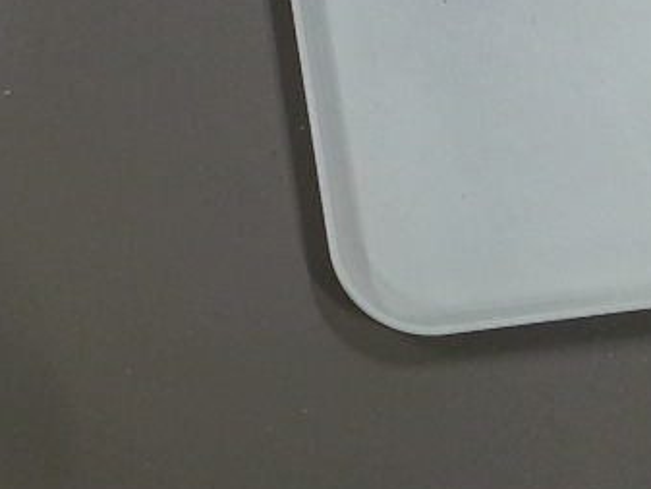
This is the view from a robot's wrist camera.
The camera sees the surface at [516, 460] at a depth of 12.4 in.
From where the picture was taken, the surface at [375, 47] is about 13.7 in away.
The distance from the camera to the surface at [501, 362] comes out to 12.7 in.
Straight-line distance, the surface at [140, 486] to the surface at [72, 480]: 0.9 in.
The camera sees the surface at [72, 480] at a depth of 11.4 in.
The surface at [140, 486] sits 11.5 in from the camera.
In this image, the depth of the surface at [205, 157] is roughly 12.8 in.
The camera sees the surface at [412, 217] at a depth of 13.1 in.
